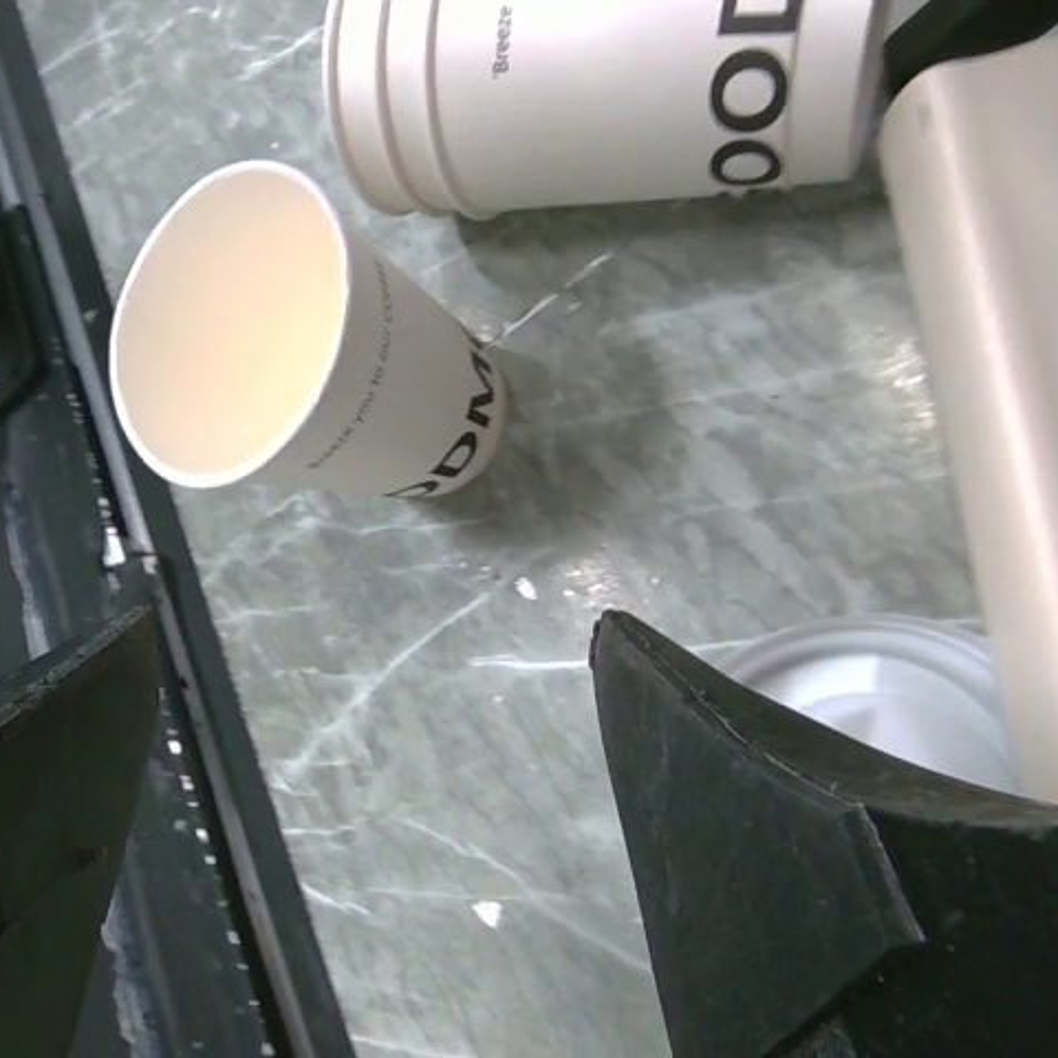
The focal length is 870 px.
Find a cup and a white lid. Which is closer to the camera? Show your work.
Cup: at (281, 358), depth ≈ 24.9 cm
White lid: at (907, 684), depth ≈ 20.6 cm
Compare the depths: 20.6 < 24.9
Closer: white lid
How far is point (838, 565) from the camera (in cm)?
24.0
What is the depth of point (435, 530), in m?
0.314
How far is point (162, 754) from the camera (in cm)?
37.3
